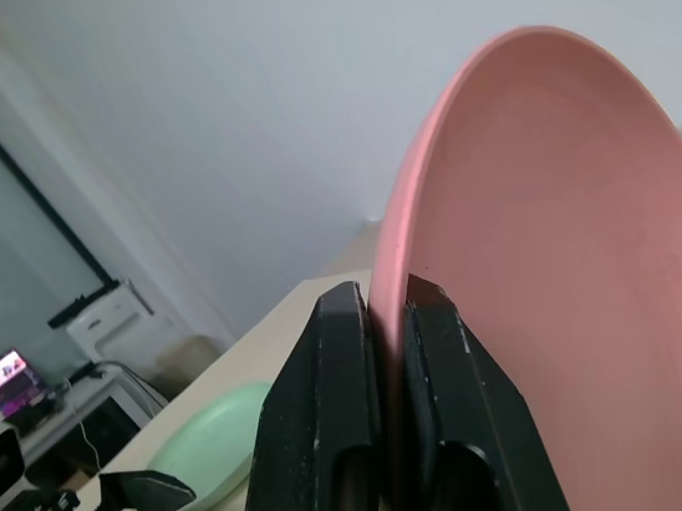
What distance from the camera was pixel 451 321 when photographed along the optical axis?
7.4 cm

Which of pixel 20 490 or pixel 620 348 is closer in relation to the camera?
pixel 620 348

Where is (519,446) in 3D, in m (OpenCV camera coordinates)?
(0.022, 0.024, 0.061)

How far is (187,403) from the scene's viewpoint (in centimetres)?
73.3

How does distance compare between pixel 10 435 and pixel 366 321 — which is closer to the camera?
pixel 366 321

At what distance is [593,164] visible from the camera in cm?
16.9

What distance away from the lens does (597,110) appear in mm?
164

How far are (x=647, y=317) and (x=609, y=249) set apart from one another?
0.029 meters

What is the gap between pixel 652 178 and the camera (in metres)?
0.181

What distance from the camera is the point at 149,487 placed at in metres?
0.296

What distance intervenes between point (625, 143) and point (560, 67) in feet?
0.155

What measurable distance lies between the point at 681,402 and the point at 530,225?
8.6cm

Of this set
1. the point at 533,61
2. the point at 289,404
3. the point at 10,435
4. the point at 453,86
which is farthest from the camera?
the point at 10,435

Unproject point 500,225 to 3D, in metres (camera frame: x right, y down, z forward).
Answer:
(0.045, -0.009, 0.142)

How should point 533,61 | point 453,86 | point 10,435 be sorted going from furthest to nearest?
point 10,435 > point 533,61 > point 453,86

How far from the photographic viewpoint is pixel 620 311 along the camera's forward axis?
0.571ft

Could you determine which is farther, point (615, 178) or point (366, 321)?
point (615, 178)

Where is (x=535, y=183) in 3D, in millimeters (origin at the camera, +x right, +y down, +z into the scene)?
(60, -22, 154)

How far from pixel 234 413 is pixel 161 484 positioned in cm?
32.2

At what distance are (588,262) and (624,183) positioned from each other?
0.033 m

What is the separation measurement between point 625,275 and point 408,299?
137 mm

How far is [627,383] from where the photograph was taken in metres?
0.167

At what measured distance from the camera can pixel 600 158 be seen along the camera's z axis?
170 millimetres
